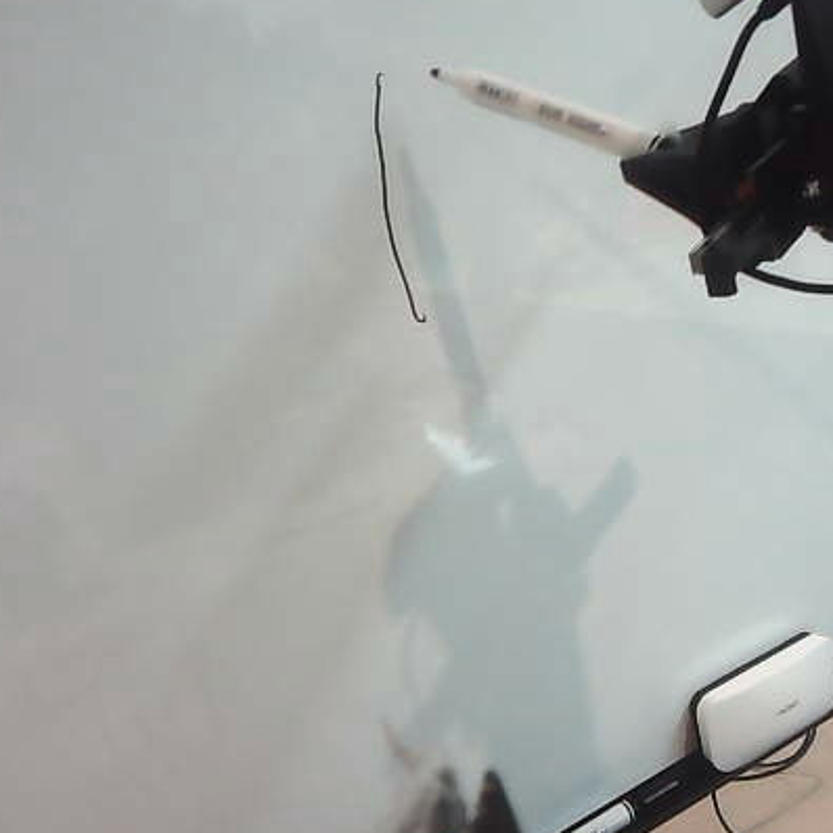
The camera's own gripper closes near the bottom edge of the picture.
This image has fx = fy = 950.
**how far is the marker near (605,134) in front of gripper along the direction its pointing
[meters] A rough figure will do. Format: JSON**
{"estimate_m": 0.40}

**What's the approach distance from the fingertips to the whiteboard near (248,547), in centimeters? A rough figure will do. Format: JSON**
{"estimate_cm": 35}

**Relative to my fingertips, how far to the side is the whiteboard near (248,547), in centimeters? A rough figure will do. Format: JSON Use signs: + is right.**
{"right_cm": -16}

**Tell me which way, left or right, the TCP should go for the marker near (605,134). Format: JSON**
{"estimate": "right"}

